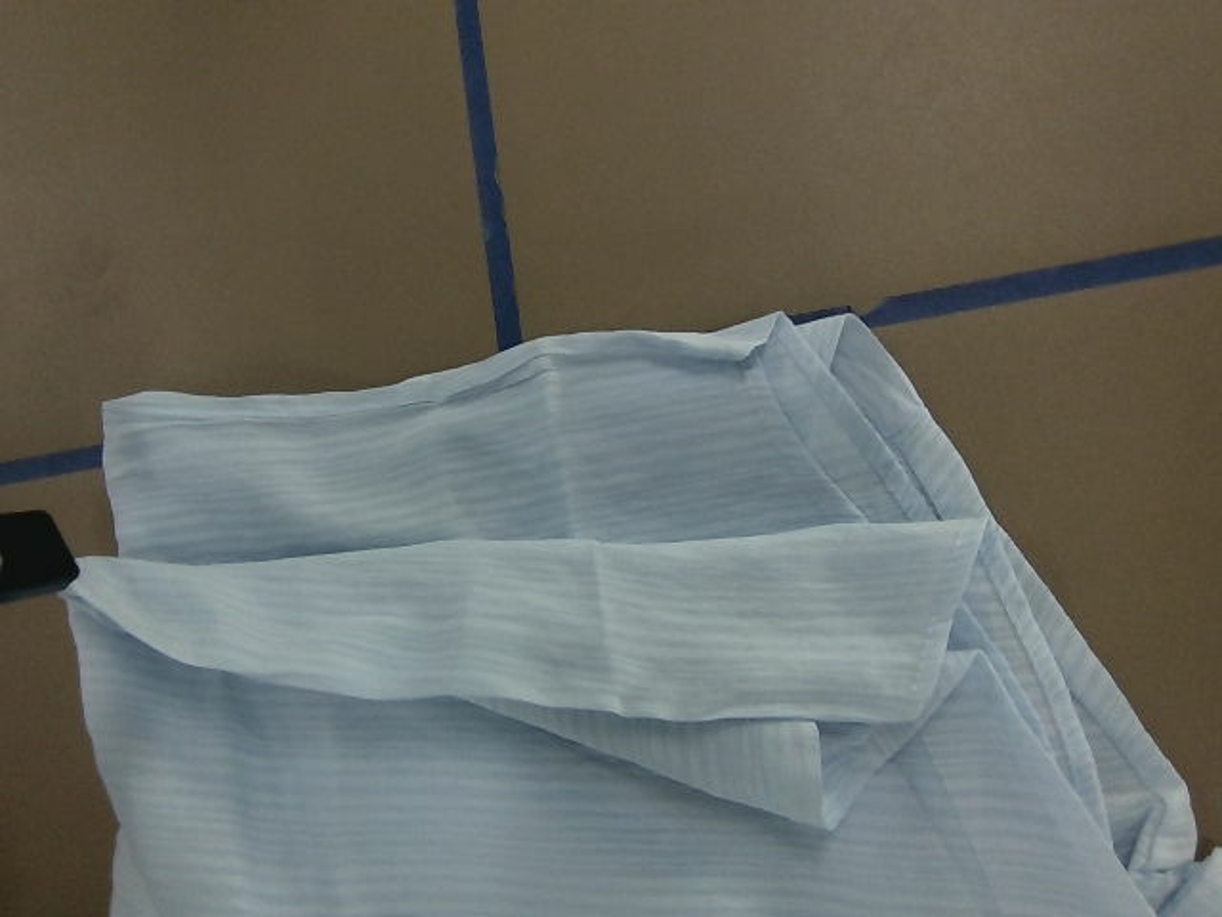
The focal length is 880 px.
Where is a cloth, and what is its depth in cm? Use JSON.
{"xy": [621, 621], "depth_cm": 29.9}
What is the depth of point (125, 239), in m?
0.378
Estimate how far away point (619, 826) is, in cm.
29.5
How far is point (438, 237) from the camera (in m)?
0.349
